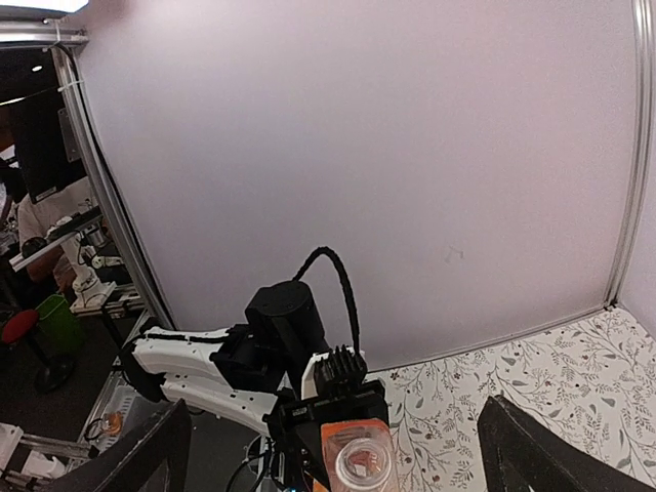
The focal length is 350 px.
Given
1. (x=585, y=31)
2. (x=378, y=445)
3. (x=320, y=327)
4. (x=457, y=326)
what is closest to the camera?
(x=378, y=445)

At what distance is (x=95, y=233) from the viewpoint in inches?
28.02

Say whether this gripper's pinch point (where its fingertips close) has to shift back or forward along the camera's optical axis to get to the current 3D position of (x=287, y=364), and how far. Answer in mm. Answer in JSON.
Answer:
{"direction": "forward", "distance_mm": 261}

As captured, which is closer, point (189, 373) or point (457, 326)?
point (189, 373)

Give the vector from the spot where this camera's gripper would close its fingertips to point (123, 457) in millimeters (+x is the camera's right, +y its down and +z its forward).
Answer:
(-48, -4, -34)

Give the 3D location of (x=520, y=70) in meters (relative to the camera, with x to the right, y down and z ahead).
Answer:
(0.308, -0.282, 0.458)

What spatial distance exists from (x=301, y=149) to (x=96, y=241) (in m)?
0.580

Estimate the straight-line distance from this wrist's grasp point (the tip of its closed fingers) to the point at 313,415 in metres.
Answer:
0.204

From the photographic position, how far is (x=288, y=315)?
1.046ft

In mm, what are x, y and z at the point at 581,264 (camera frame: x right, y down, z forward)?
(566, 46, 642)

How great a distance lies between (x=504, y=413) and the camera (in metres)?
0.078

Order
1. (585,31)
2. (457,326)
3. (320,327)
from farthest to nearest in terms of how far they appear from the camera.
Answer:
1. (457,326)
2. (585,31)
3. (320,327)

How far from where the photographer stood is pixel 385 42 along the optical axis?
1.446ft

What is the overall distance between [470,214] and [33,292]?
10.423 ft

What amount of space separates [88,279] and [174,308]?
66.1cm

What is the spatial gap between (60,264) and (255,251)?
0.942 metres

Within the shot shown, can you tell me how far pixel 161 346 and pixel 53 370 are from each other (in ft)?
7.908

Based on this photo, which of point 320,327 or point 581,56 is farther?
point 581,56

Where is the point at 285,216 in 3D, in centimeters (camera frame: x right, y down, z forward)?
(-7.1, -4.5, 56.2)

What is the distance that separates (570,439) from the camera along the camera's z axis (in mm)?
421

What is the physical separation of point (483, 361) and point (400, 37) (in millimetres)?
600

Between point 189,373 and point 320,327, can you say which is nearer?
point 320,327

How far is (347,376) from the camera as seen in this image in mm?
242

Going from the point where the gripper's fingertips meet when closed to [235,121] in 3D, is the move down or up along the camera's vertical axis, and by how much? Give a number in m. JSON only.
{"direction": "up", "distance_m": 0.235}

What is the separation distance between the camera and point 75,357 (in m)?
2.050

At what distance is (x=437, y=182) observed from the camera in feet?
1.794

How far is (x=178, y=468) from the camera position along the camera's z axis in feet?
0.267
